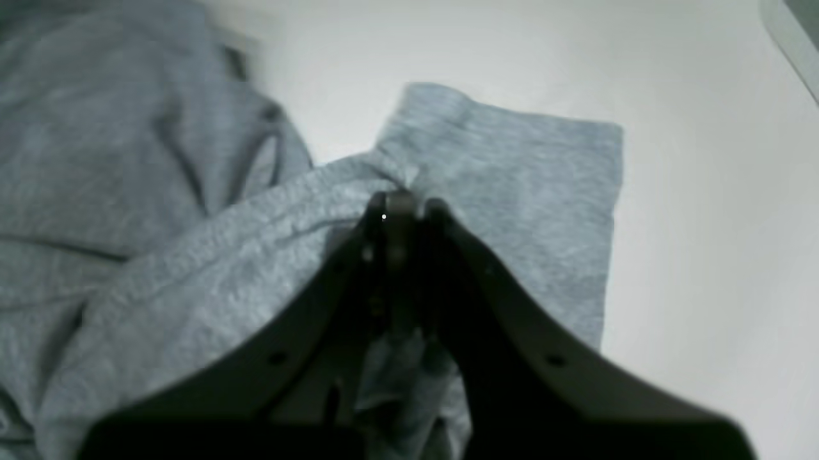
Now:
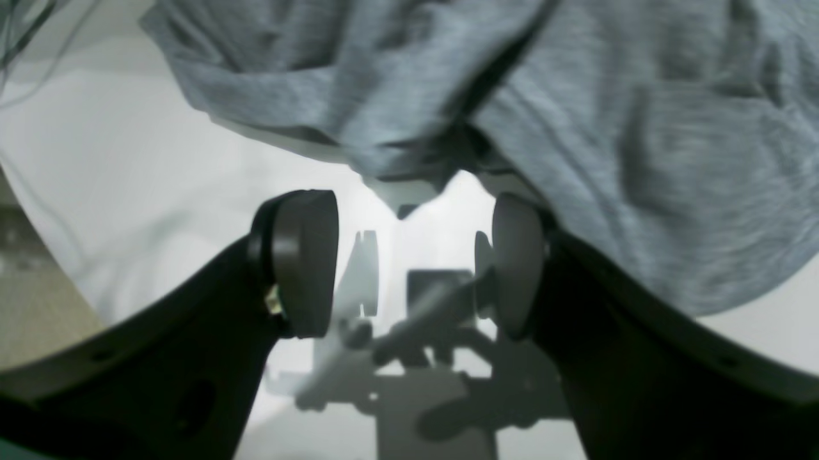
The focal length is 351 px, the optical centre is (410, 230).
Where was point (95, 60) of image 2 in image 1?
out of view
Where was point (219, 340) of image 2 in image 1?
on the gripper
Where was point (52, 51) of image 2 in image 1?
out of view
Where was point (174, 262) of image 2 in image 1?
out of view
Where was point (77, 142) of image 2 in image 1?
out of view
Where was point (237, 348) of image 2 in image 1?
on the gripper
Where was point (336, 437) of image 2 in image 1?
out of view
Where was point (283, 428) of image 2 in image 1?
out of view
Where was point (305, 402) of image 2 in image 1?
out of view
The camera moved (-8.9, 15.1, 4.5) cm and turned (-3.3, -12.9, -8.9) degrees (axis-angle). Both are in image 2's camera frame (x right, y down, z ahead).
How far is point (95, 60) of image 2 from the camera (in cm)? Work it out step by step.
In image 1: out of view, so can't triangulate
Estimated depth ~ 22.5 cm
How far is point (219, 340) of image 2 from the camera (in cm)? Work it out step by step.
In image 1: it moves with the camera, so can't triangulate
Estimated depth ~ 6.9 cm
